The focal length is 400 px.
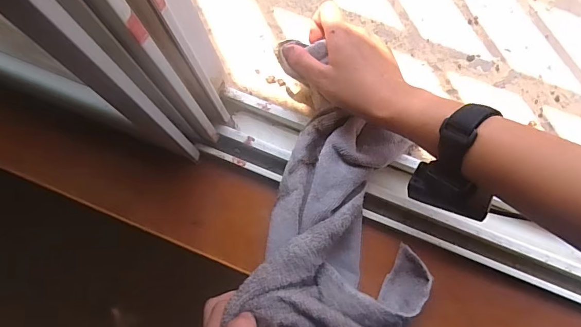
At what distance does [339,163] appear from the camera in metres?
0.394

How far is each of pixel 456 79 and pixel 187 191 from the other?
360mm

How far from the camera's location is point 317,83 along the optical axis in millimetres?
383

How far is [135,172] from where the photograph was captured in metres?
0.463

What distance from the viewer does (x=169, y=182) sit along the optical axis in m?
0.456

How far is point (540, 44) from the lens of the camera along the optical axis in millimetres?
514

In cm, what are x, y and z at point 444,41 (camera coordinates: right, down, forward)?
(20.9, -16.4, 52.3)

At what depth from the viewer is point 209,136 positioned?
0.426 m

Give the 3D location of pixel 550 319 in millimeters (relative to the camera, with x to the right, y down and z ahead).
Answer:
(258, 154, 377)

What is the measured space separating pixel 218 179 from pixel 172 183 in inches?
2.01

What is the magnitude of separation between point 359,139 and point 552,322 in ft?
0.863

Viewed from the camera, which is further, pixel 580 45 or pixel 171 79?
pixel 580 45

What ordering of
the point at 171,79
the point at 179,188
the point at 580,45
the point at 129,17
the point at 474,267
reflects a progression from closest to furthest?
the point at 129,17, the point at 171,79, the point at 474,267, the point at 179,188, the point at 580,45

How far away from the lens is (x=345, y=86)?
0.367 meters

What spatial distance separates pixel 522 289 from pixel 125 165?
0.442 meters

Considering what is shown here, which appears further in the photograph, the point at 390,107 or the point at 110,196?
the point at 110,196

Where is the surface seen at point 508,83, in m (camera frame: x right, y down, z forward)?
(0.285, -0.104, 0.500)

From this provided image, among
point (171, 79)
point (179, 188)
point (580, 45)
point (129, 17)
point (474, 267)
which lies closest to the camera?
point (129, 17)

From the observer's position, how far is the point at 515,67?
50.8cm

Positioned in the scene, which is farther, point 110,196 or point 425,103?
point 110,196

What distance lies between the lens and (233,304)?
0.341m

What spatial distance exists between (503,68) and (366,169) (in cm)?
25.9

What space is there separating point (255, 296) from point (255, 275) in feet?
0.055
